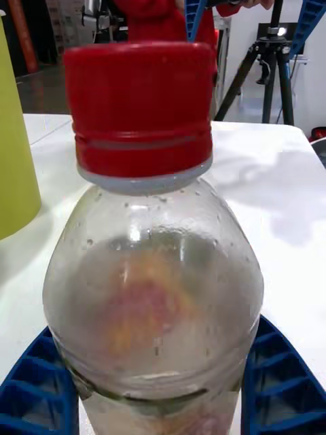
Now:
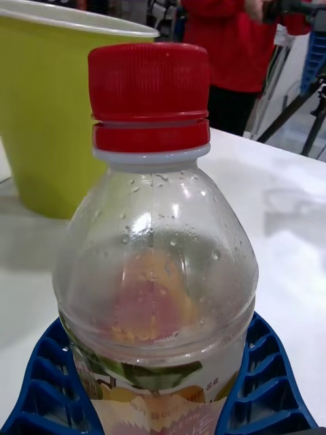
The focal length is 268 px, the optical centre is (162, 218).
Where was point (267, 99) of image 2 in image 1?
[222, 82]
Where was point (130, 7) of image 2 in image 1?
[73, 28]
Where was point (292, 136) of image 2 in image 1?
[253, 113]
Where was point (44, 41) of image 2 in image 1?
out of view
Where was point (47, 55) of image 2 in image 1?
out of view
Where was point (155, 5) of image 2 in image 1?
[84, 17]
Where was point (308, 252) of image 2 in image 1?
[254, 218]
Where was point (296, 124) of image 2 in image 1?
[254, 100]
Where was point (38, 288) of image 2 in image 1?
out of view
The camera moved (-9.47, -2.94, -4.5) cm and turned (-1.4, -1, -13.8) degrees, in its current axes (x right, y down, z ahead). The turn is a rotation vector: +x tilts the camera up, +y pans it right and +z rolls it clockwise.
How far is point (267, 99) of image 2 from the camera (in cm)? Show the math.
Same point in image 1: (222, 82)
Lens distortion: small
Without the rotation = (222, 82) rotated by (1.4, 1, 13.8) degrees = (260, 92)
Shift in x = 260 - 267 = -7 px, too small to triangulate
Depth by eye ≈ 251.9 cm
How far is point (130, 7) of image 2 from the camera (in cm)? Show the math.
Same point in image 1: (73, 28)
Lens distortion: too large to triangulate
Depth by eye ≈ 552.0 cm
